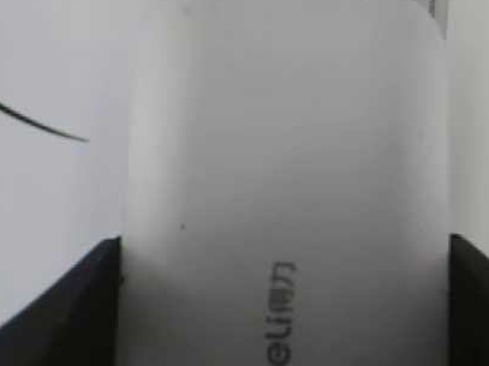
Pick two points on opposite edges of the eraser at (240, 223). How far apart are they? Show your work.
Actual size ~ 5.8 cm
Opposite edges: (128, 222), (445, 225)
Apparent size = sqrt((445 - 128)**2 + (225 - 222)**2) = 317 px
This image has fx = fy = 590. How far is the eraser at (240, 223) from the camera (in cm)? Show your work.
Depth = focal length * actual size / apparent size = 590 * 5.8 / 317 = 10.8 cm
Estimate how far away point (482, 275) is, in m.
0.10
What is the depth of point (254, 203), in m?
0.10
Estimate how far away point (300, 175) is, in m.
0.11
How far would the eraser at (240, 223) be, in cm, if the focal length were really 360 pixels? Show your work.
Depth = focal length * actual size / apparent size = 360 * 5.8 / 317 = 6.6 cm
